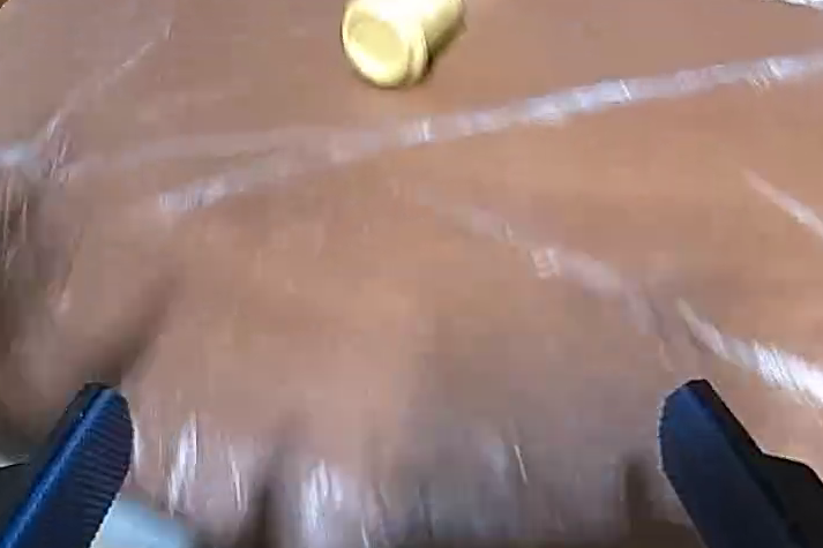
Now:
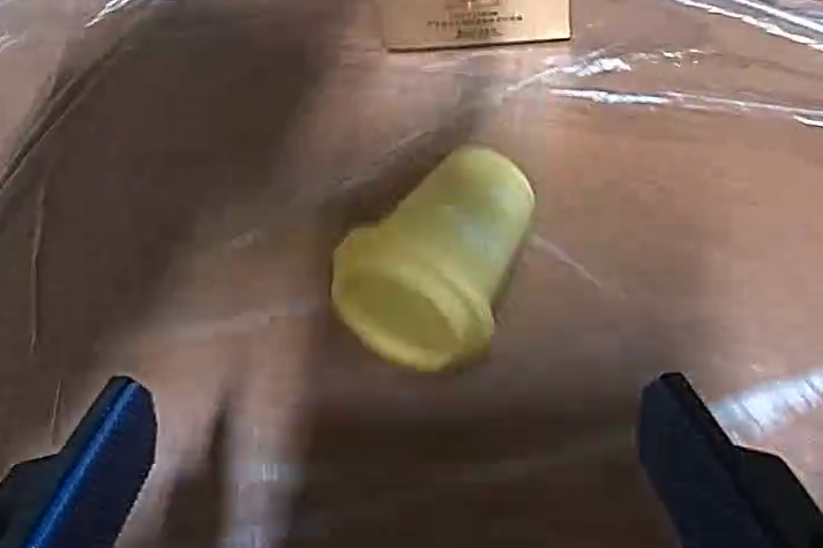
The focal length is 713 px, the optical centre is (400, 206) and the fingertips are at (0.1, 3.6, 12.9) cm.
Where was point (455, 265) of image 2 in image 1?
[407, 7]
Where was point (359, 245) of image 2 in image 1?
out of view
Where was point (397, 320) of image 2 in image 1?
[371, 41]
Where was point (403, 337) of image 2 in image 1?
[374, 53]
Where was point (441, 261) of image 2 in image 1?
[399, 5]
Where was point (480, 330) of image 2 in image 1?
[418, 51]
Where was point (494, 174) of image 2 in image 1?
out of view
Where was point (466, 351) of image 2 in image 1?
[409, 66]
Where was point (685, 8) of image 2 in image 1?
out of view
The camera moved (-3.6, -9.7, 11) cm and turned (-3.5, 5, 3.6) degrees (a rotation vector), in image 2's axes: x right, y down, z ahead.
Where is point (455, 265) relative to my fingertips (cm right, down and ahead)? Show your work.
Match in image 1: (407, 7)
Lens distortion: small
With the camera's turn undone = (407, 7) rotated by (3.5, -5, -3.6) degrees = (330, -40)
Shift in y = -40 - 265 = -305 px
Pixels from centre = -40 - 206 = -246 px
Depth = (focal length * move down - pixels from centre * move ahead) / shift = (713 * (-9.7) - (-246) * 11) / (-305) = (-6916.1 - (-2706)) / (-305) = -4210.1 / (-305) = 13.8 cm
Right of the camera = (x - centre x) * depth / focal length = (455 - 400) * 13.8 / 713 = 1.1 cm
Down from the camera = (y - centre y) * depth / focal length = (265 - 206) * 13.8 / 713 = 1.1 cm
From the fingertips = (right, down, depth) - fingertips = (1.1, 1.1, 13.8) - (0.1, 3.6, 12.9) = (1.0, -2.5, 0.9) cm
Between the fingers? no
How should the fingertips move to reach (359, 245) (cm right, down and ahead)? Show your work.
Match in image 1: out of view, so can't triangulate
Depth: about 14.0 cm
Right of the camera = (x - centre x) * depth / focal length = (359 - 400) * 14.0 / 713 = -0.8 cm
Down from the camera = (y - centre y) * depth / focal length = (245 - 206) * 14.0 / 713 = 0.8 cm
From the fingertips = (right, down, depth) - fingertips = (-0.8, 0.8, 14.0) - (0.1, 3.6, 12.9) = (-0.9, -2.8, 1.1) cm
Between the fingers? no
